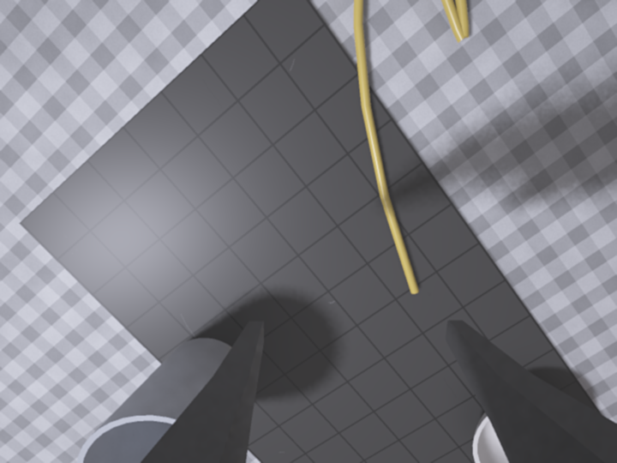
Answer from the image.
(1) i need the depth for the spot at pixel (605, 273)
Use inches.
Solution: Maybe 10.0 inches.
(2) i need the depth for the spot at pixel (403, 250)
Use inches.
Solution: Maybe 9.7 inches.
(3) i need the depth for the cup at (155, 404)
Use inches.
Solution: Maybe 7.6 inches.
(4) i need the depth for the spot at pixel (459, 438)
Use inches.
Solution: Maybe 11.5 inches.
